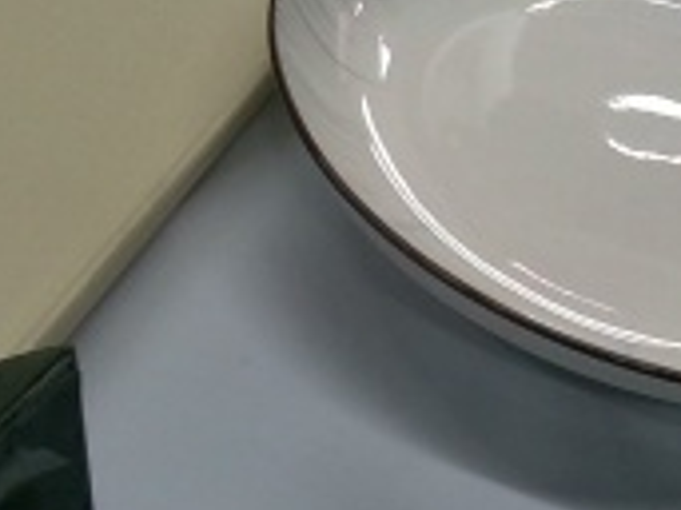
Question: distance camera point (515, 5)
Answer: 236 mm.

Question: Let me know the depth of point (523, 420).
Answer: 161 mm.

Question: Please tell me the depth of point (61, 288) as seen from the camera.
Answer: 171 mm.

